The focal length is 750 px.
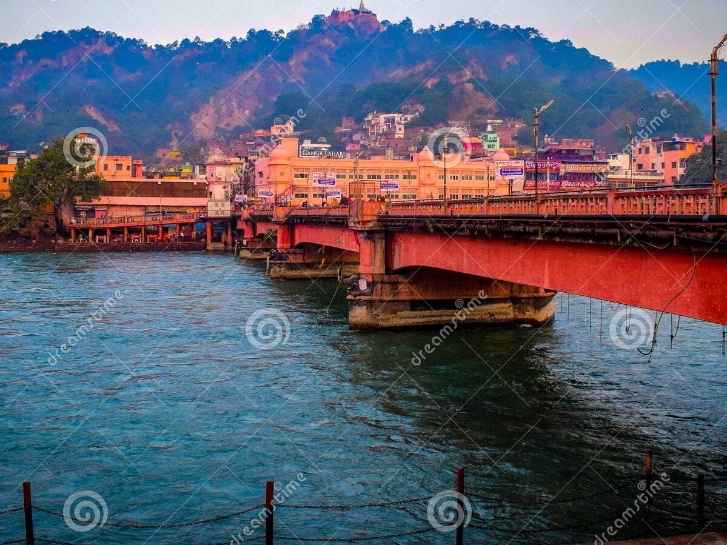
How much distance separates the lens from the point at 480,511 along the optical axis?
16868mm

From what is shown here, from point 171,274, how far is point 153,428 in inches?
1953

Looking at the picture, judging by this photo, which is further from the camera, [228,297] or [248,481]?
[228,297]

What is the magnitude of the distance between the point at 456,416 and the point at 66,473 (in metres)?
11.8

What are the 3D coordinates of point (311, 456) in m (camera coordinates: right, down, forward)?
(-1.43, 5.02, 20.65)

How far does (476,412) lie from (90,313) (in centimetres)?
2983

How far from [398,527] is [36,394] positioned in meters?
16.2

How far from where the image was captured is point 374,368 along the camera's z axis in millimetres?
31481

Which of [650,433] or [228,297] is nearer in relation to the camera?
[650,433]

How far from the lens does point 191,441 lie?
71.4 feet

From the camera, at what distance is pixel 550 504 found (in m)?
17.2

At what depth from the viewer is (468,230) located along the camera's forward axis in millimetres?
30633

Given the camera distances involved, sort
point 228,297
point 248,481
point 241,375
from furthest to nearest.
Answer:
point 228,297 → point 241,375 → point 248,481

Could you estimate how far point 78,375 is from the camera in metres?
29.7

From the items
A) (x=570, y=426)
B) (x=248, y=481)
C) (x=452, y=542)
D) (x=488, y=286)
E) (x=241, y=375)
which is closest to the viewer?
(x=452, y=542)

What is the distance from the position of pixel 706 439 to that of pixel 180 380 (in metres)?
18.4

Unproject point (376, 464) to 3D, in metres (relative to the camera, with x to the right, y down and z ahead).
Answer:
(0.34, 5.10, 20.13)

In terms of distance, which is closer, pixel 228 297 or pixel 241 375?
pixel 241 375

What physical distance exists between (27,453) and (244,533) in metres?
8.22

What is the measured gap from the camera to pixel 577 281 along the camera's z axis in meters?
22.9

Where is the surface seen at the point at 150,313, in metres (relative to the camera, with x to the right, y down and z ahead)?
(-13.03, 2.52, 45.97)

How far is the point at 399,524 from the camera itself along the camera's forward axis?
647 inches

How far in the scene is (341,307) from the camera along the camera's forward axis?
51.1 m
